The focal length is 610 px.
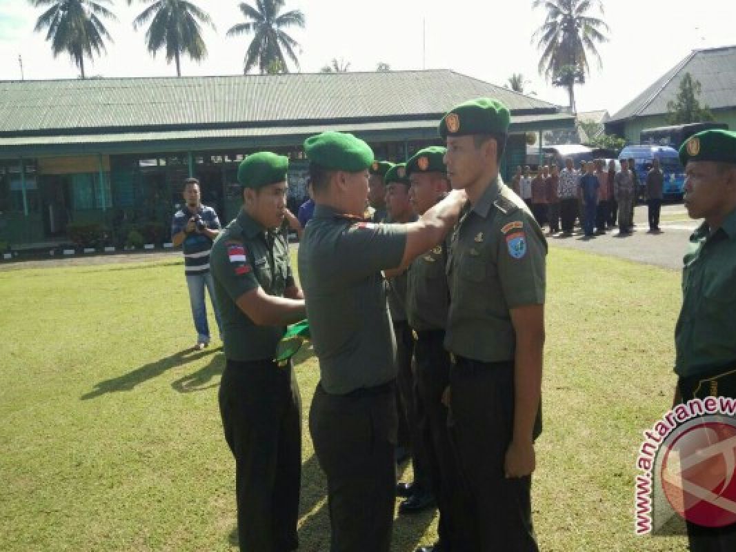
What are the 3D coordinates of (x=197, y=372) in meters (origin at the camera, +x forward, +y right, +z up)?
(6.86, -1.91, -1.09)

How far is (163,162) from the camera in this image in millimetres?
24286

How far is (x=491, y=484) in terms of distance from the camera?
2498 mm

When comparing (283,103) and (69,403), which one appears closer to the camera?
(69,403)

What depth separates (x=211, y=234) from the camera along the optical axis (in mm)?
7554

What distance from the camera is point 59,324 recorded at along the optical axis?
9935mm

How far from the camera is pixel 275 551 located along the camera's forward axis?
3.23 m

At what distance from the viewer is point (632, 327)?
7.34 m

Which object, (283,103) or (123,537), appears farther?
(283,103)

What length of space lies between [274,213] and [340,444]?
4.46 ft

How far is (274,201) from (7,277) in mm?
15744

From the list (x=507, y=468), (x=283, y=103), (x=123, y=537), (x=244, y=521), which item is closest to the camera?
(x=507, y=468)

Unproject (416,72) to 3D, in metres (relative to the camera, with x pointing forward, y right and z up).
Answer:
(29.63, 2.39, 9.90)

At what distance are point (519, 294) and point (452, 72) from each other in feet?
95.7

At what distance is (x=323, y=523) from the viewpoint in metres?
3.73

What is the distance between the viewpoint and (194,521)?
3.81 metres

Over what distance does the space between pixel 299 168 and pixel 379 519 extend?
22209 mm

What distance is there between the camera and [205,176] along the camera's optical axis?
80.3 feet

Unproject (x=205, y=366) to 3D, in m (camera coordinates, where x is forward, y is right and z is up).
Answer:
(7.12, -1.89, -1.05)

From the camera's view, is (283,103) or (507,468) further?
(283,103)

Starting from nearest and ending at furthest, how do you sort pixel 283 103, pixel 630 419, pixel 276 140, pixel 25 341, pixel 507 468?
pixel 507 468 → pixel 630 419 → pixel 25 341 → pixel 276 140 → pixel 283 103

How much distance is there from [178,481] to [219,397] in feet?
4.67

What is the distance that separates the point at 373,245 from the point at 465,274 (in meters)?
0.44
